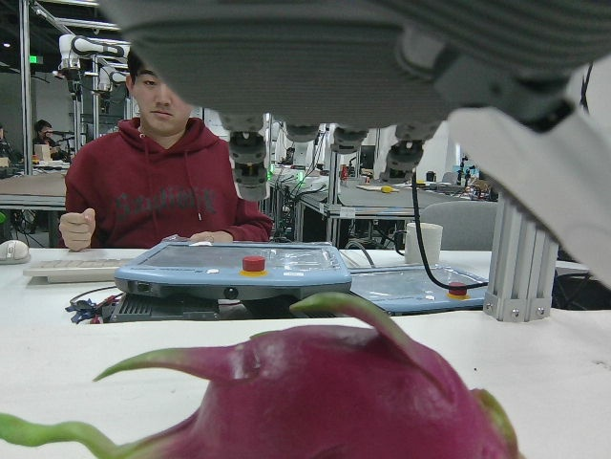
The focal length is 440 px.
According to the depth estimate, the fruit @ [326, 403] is 16.0 centimetres from the camera.
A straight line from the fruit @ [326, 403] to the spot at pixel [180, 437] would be 6.5 centimetres long.
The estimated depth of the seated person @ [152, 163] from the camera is 112.6 centimetres.
